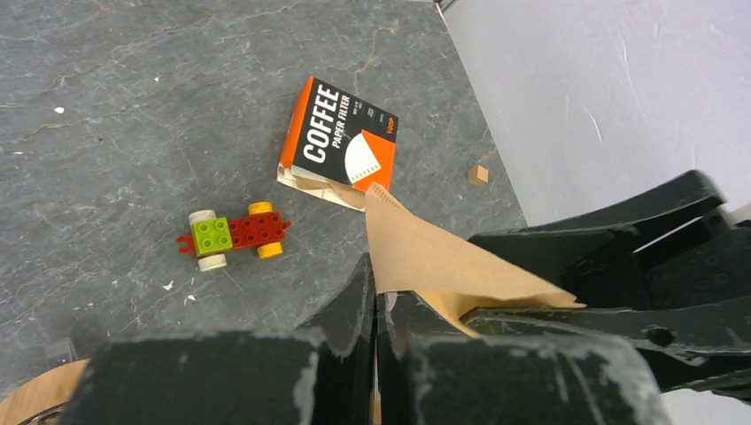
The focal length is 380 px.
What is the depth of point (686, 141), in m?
0.546
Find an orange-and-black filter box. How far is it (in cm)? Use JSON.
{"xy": [340, 143], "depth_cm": 47.6}
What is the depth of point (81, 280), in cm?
35.2
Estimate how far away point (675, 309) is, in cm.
15.9
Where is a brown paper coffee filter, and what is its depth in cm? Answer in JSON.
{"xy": [468, 289], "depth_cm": 15.7}
